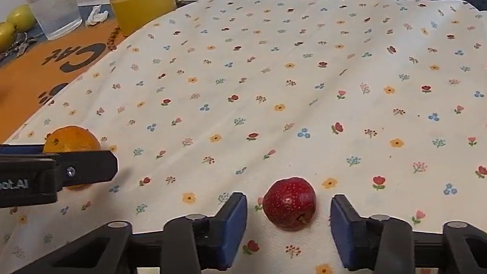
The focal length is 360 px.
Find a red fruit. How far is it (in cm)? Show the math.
Pixel: (289, 201)
Edges: (262, 203), (315, 203)
Size in the image = 315 - 262 = 53 px
Physical size ≈ 2.5 cm
Distance = focal length · physical size / size in the image = 360 · 2.5 / 53 = 17.0 cm
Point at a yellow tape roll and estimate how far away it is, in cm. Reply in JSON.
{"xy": [146, 0], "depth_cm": 38.3}
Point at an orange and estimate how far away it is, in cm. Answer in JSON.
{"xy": [71, 138], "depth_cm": 20.0}
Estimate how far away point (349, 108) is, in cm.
22.2
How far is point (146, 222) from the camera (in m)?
0.180
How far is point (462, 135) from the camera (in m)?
0.195
